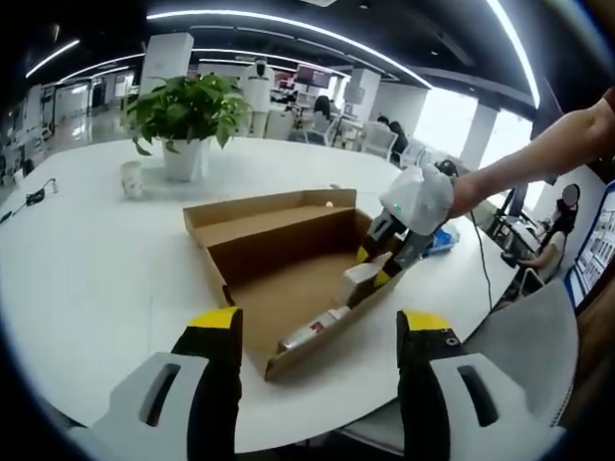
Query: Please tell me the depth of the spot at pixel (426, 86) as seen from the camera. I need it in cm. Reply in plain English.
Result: Looking through the camera, the spot at pixel (426, 86) is about 441.0 cm away.
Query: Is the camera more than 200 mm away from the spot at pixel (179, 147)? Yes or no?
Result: yes
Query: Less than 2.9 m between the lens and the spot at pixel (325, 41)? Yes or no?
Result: no
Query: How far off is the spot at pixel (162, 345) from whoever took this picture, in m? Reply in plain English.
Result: The spot at pixel (162, 345) appears at a camera distance of 0.192 m.
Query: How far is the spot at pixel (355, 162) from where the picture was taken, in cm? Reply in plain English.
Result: From the lens, the spot at pixel (355, 162) is about 106.1 cm away.
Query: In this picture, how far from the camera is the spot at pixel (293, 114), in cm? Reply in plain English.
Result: Looking through the camera, the spot at pixel (293, 114) is about 300.8 cm away.
